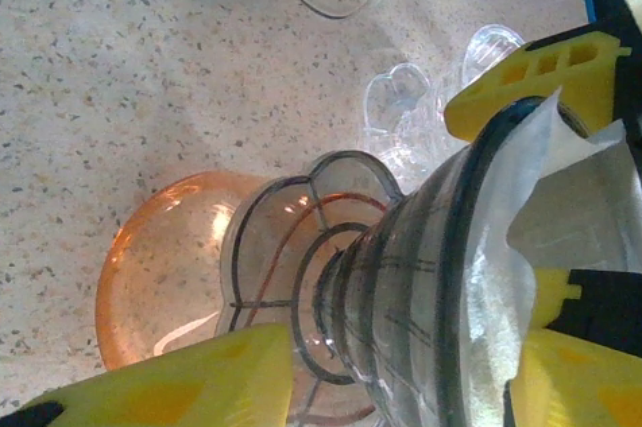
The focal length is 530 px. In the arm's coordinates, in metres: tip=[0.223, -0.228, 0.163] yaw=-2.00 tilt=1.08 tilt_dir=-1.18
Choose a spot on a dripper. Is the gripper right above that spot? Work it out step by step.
Dripper: pixel (406, 284)
Going straight down, the gripper lands at: (386, 352)
Error right in the image ≈ 0.001 m
Error up in the image ≈ 0.012 m
Image right, in the arm's axes = (cos(yaw), sin(yaw)) = (cos(-2.00), sin(-2.00)) = (-0.416, -0.909)
Image up, in the arm's axes = (-sin(yaw), cos(yaw)) = (0.909, -0.416)
Move = error right × image right + error up × image up = 0.001 × (-0.416, -0.909) + 0.012 × (0.909, -0.416) = (0.010, -0.006) m
Goal = tip + move = (0.223, -0.228) + (0.010, -0.006) = (0.233, -0.234) m
Distance to move = √(0.010² + (-0.006)²) = 0.012 m
Lined up (within 0.02 m)? 0.012 < 0.02, so yes
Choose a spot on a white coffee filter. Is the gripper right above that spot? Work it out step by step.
White coffee filter: pixel (555, 189)
Going straight down, the gripper lands at: (386, 352)
Error right in the image ≈ 0.044 m
Error up in the image ≈ 0.034 m
Image right, in the arm's axes = (cos(yaw), sin(yaw)) = (cos(-2.00), sin(-2.00)) = (-0.416, -0.909)
Image up, in the arm's axes = (-sin(yaw), cos(yaw)) = (0.909, -0.416)
Move = error right × image right + error up × image up = 0.044 × (-0.416, -0.909) + 0.034 × (0.909, -0.416) = (0.013, -0.054) m
Goal = tip + move = (0.223, -0.228) + (0.013, -0.054) = (0.236, -0.282) m
Distance to move = √(0.013² + (-0.054)²) = 0.056 m
Lined up (within 0.02 m)? 0.056 ≥ 0.02, so no
